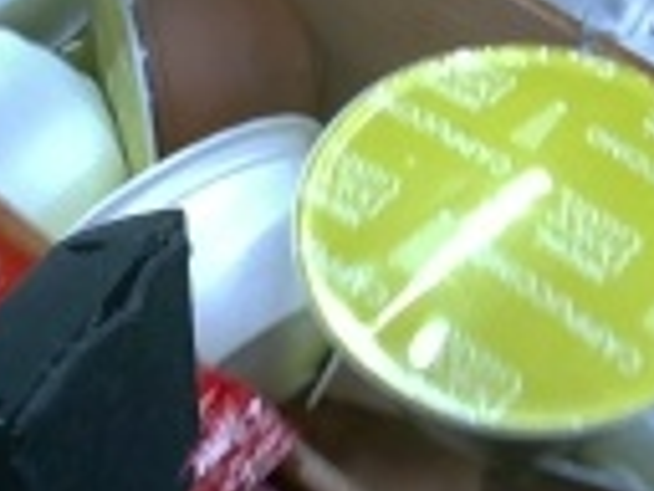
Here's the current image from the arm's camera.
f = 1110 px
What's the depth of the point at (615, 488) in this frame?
130 millimetres
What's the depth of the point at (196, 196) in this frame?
160 millimetres
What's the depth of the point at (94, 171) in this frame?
179 millimetres
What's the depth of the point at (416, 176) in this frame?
127 millimetres
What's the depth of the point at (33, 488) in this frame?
67 millimetres
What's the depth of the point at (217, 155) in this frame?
163 millimetres
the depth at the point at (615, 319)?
116 millimetres
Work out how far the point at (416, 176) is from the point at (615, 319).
28 millimetres
